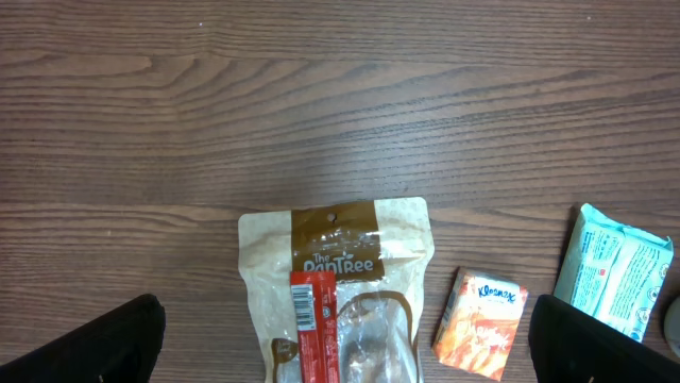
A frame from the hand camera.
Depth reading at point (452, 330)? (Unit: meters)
0.267 meters

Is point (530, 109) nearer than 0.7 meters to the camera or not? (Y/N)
Y

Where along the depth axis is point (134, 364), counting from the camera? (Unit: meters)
0.083 meters

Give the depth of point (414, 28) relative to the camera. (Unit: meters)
0.288 meters

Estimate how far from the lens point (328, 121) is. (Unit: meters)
0.287 meters

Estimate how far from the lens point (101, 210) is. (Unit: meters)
0.283 meters

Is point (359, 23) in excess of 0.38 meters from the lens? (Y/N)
N

